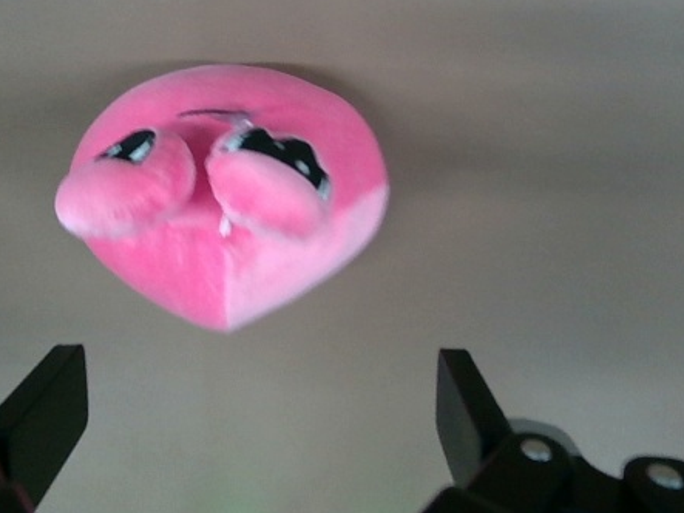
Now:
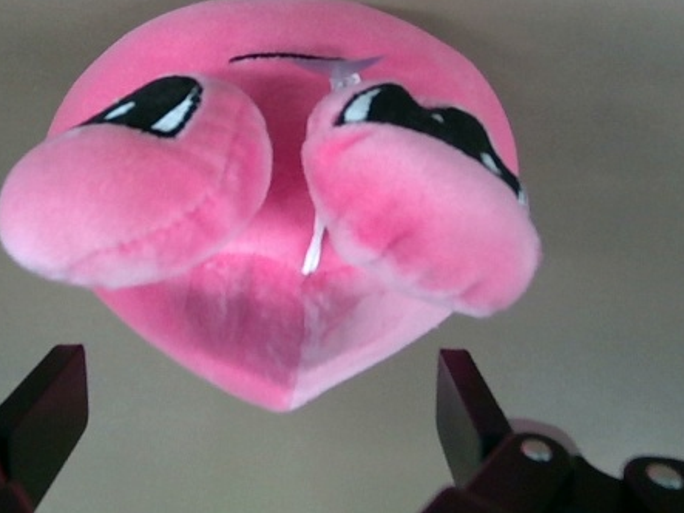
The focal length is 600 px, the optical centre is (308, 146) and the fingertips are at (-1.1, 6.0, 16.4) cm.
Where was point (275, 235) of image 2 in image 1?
[205, 214]
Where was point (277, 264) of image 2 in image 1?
[208, 232]
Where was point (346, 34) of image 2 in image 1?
[248, 95]
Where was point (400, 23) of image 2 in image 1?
[293, 81]
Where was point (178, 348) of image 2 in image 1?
[158, 292]
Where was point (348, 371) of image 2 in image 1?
[268, 302]
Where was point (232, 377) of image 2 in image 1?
[192, 309]
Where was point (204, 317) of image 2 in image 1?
[171, 268]
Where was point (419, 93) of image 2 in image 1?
[280, 130]
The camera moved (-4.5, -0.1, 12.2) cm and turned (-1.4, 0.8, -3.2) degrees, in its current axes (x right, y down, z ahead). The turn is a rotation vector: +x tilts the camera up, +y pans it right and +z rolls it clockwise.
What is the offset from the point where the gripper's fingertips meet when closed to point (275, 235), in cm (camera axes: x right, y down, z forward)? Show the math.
In image 1: (205, 214)
Lens distortion: small
With the camera's turn undone = (205, 214) rotated by (1.4, -0.8, 3.2) degrees = (193, 193)
Shift in x = 193 − 275 = -82 px
Pixels from centre = 193 − 308 = -115 px
Depth = (focal length × move right − pixels from centre × move ahead) / shift = (600 × (-4.5) − (-115) × 12.2) / (-82) = (-2700 − (-1403)) / (-82) = -1297 / (-82) = 15.8 cm
Right of the camera = (x − centre x) × depth / focal length = (275 − 308) × 15.8 / 600 = -0.9 cm
Down from the camera = (y − centre y) × depth / focal length = (235 − 146) × 15.8 / 600 = 2.3 cm
Offset = (right, down, depth) − fingertips = (-0.9, 2.3, 15.8) − (-1.1, 6.0, 16.4) = (0.2, -3.7, -0.6) cm
Between the fingers? no
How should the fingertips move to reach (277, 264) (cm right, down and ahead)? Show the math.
In image 1: (208, 232)
Lens distortion: small
With the camera's turn undone = (208, 232) rotated by (1.4, -0.8, 3.2) degrees = (195, 211)
Shift in x = 195 − 277 = -82 px
Pixels from centre = 195 − 308 = -113 px
Depth = (focal length × move right − pixels from centre × move ahead) / shift = (600 × (-4.5) − (-113) × 12.2) / (-82) = (-2700 − (-1378.6)) / (-82) = -1321.4 / (-82) = 16.1 cm
Right of the camera = (x − centre x) × depth / focal length = (277 − 308) × 16.1 / 600 = -0.8 cm
Down from the camera = (y − centre y) × depth / focal length = (264 − 146) × 16.1 / 600 = 3.2 cm
Offset = (right, down, depth) − fingertips = (-0.8, 3.2, 16.1) − (-1.1, 6.0, 16.4) = (0.3, -2.8, -0.3) cm
Between the fingers? no
